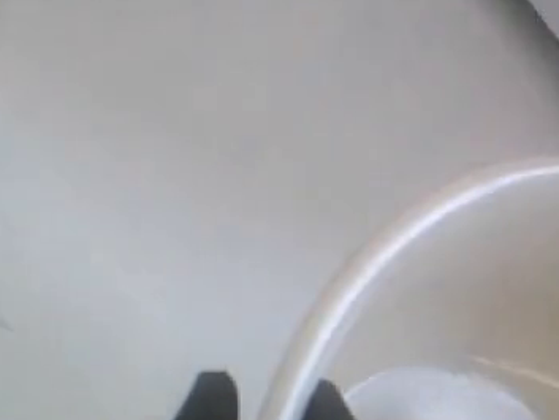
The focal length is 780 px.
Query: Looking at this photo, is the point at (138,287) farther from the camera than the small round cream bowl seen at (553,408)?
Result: yep
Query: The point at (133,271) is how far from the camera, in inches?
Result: 8.8 inches
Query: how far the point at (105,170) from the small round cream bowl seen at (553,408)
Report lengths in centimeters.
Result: 14.0 centimeters
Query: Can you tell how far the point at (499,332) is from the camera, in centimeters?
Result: 15.4 centimeters
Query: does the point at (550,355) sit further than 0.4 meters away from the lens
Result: nope
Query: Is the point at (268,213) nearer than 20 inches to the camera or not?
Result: yep
